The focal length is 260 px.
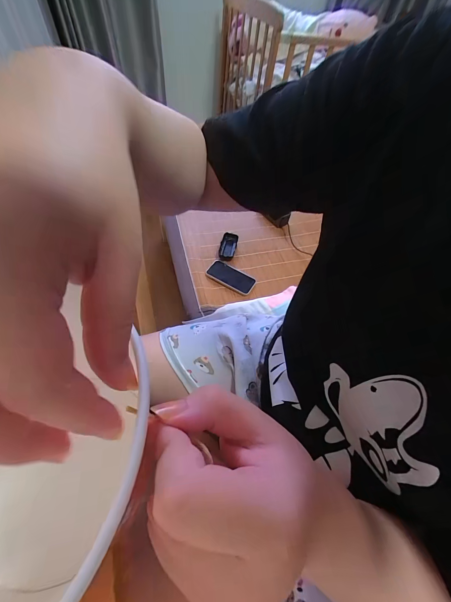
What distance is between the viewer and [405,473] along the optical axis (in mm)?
222

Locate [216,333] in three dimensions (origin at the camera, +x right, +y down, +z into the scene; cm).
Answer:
(-1.7, 6.4, 50.3)

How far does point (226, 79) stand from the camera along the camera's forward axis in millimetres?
1656

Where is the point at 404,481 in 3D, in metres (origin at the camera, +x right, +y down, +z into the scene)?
(0.156, 0.157, 0.225)

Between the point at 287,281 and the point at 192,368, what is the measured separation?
1.469 ft

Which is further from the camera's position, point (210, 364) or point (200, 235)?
point (200, 235)

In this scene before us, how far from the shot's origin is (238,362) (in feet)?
1.496

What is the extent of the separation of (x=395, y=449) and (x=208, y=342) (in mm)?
327

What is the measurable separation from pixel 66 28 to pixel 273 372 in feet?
4.941

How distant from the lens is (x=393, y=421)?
23.4cm

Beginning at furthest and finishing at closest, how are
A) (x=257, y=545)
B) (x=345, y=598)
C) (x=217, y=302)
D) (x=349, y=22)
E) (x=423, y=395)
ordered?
1. (x=349, y=22)
2. (x=217, y=302)
3. (x=423, y=395)
4. (x=345, y=598)
5. (x=257, y=545)

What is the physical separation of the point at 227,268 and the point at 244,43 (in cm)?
147.9

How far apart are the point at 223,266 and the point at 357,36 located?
1.586 metres

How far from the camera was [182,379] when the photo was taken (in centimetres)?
47.8

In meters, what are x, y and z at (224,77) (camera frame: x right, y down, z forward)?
(-0.003, -1.415, 1.637)

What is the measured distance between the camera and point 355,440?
10.95 inches

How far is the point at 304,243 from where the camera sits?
0.885 metres

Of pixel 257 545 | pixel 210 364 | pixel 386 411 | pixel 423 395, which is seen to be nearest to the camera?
pixel 257 545

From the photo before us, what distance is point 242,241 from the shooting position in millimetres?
879

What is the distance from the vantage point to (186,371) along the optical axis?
0.477 m

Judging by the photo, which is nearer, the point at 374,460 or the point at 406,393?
the point at 406,393

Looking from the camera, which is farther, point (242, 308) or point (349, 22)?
point (349, 22)

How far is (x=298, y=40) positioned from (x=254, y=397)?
1.655 m
